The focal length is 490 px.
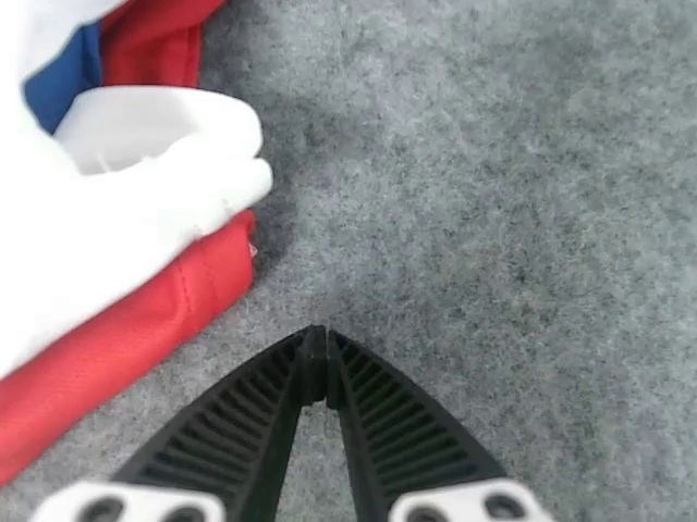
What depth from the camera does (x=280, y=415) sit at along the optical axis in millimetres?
94

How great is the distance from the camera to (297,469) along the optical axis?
13.5 cm

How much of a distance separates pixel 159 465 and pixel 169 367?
0.212 feet

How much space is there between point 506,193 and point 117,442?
0.427 feet

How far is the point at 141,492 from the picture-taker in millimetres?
70

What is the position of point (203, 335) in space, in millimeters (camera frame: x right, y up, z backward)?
(-44, -21, -139)

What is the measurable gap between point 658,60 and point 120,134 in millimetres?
151

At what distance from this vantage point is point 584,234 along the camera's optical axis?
0.140m

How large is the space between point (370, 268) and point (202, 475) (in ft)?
0.249

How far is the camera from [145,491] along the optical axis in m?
0.070

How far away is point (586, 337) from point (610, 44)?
3.41 inches

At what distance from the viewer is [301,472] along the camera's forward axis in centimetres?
13.5

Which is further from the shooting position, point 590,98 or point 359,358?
point 590,98

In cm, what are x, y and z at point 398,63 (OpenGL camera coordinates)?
(1.2, 5.9, -14.6)

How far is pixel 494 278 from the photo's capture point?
0.139 meters

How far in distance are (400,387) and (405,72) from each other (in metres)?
0.094

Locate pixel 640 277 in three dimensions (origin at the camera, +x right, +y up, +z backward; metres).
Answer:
(0.079, -0.005, -0.138)

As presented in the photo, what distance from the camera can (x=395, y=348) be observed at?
13.8 centimetres

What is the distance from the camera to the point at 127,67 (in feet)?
0.441

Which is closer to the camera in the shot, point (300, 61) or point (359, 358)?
point (359, 358)
